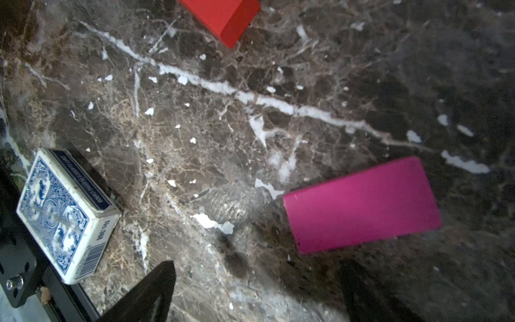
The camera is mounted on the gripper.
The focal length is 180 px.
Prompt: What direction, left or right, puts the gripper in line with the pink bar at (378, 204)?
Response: right

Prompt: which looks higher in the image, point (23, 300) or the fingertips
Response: the fingertips

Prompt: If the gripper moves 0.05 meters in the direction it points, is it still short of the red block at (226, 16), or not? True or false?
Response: true

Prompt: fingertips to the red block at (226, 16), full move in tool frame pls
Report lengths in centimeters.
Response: 1.7 left; 11.2 up; 6.3 forward

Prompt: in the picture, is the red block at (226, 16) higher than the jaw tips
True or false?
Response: true

